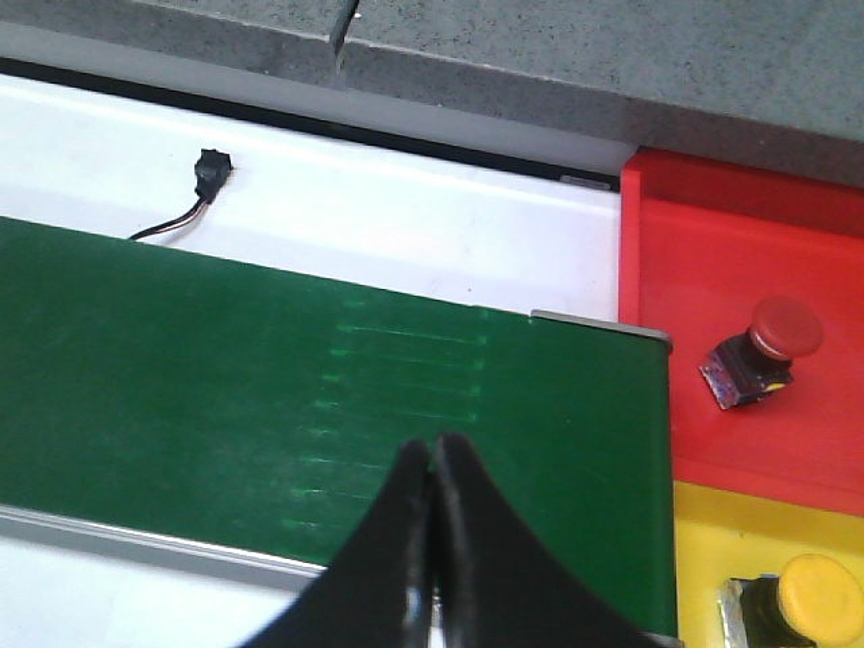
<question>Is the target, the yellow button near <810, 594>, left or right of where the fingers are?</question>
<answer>Right.</answer>
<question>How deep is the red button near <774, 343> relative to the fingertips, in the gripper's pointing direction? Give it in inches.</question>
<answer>About 9.3in.</answer>
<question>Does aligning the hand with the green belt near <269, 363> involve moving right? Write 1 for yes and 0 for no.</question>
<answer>0</answer>
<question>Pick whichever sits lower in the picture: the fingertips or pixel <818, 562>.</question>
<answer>Pixel <818, 562>.</answer>
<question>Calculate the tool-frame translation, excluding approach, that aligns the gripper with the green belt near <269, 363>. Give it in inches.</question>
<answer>3.3in to the left / 2.9in down.</answer>
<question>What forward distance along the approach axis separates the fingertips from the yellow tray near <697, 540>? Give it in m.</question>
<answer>About 0.209m.</answer>
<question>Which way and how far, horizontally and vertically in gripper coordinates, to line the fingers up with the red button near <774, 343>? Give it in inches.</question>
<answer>7.2in to the right / 2.9in down.</answer>
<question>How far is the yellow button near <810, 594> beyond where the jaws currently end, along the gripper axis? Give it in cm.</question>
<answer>About 13.2cm.</answer>
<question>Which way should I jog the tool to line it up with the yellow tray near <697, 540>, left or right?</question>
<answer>Right.</answer>
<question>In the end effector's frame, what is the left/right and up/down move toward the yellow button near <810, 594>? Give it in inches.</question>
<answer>6.4in to the right / 5.8in down.</answer>
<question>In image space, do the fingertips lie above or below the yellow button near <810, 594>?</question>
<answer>Above.</answer>
